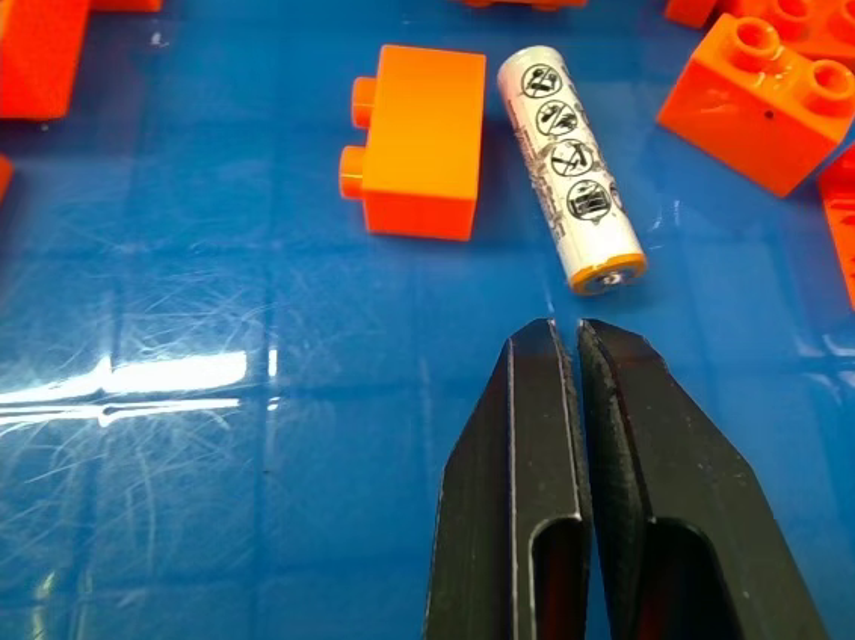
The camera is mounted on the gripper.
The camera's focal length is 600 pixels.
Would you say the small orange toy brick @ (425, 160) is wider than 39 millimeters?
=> no
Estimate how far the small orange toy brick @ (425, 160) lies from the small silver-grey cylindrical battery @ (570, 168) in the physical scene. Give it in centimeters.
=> approximately 2.9 centimeters
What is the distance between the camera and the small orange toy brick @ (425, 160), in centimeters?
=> approximately 11.0 centimeters
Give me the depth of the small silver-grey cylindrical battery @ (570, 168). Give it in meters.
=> approximately 0.118 meters
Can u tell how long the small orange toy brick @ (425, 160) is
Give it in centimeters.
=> approximately 3.8 centimeters
